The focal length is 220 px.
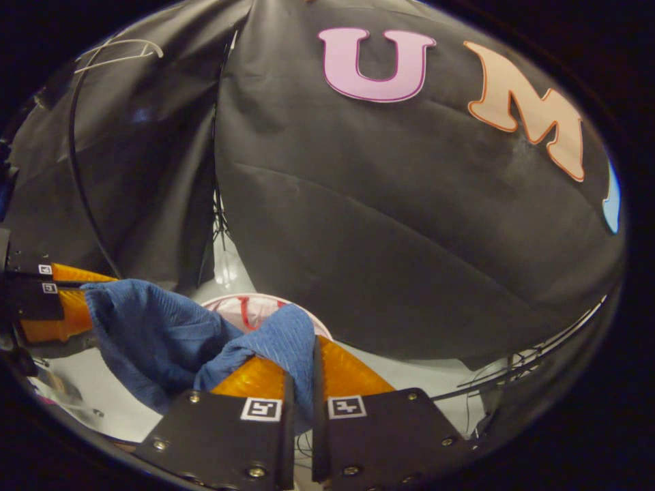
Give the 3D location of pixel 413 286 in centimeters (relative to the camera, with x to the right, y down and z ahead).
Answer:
(23.2, 12.0, 54.3)

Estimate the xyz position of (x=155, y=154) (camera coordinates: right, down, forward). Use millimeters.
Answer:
(-479, -308, 426)

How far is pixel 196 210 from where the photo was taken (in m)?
0.631

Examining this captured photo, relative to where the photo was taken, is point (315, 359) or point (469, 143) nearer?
point (315, 359)

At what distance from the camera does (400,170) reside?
427mm

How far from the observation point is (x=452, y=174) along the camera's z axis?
38.0cm

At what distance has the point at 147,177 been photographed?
0.441 m

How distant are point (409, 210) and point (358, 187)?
5.10 inches

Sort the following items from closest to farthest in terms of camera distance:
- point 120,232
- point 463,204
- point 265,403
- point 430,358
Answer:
point 265,403 < point 463,204 < point 120,232 < point 430,358

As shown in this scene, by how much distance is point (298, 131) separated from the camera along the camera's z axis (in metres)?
0.472

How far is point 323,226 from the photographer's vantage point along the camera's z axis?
0.567 meters

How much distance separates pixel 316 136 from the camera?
1.515 feet

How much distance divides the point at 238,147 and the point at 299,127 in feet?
0.687

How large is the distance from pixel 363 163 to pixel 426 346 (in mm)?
676

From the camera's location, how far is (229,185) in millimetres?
626

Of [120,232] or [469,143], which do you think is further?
[120,232]

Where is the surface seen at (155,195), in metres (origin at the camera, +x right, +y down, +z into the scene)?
(-0.520, -0.183, 0.499)

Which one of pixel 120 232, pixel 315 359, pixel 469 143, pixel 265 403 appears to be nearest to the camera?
pixel 265 403

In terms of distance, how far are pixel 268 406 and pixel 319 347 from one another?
0.203 ft

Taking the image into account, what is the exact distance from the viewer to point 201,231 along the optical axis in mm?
690

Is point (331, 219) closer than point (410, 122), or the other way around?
point (410, 122)

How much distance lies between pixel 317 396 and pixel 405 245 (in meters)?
0.477

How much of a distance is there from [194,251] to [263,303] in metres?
0.451
